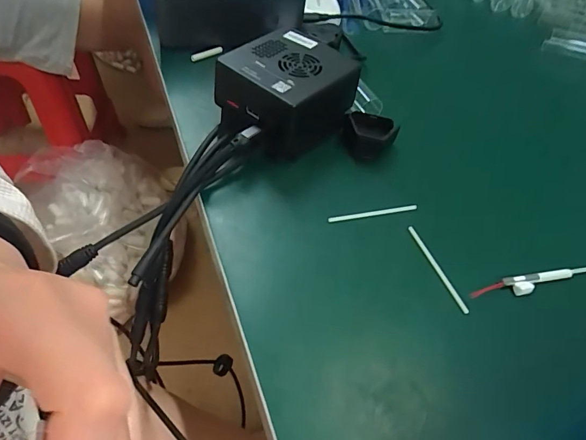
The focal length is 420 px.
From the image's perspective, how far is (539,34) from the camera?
449mm

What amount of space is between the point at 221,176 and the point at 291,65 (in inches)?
3.53

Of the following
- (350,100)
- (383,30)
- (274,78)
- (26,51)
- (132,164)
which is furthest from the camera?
(132,164)

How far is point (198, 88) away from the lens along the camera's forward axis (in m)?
0.36

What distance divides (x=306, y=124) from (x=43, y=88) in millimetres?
828

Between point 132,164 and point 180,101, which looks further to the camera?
point 132,164

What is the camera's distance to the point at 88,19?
77.8 centimetres

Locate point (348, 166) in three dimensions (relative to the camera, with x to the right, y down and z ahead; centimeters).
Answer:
(3.9, -3.8, 30.4)

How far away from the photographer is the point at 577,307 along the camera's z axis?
25.1 centimetres

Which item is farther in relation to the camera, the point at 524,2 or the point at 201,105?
the point at 524,2

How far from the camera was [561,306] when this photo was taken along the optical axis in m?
0.25

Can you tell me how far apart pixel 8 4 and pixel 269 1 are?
63.7 centimetres

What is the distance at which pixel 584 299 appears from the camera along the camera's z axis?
254 mm

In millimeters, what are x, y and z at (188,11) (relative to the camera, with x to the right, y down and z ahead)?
(-92, -183, 360)

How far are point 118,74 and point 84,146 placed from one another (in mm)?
747

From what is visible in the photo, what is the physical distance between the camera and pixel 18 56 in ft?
2.48

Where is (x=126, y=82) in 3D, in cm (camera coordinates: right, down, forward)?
(-62.3, -51.4, 151.0)

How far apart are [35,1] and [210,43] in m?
0.58

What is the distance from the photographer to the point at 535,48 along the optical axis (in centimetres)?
46.2

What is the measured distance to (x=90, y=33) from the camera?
78.4cm

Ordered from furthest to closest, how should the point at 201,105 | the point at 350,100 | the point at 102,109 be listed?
the point at 102,109, the point at 201,105, the point at 350,100

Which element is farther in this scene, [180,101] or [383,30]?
[383,30]

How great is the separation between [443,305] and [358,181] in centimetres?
10.4
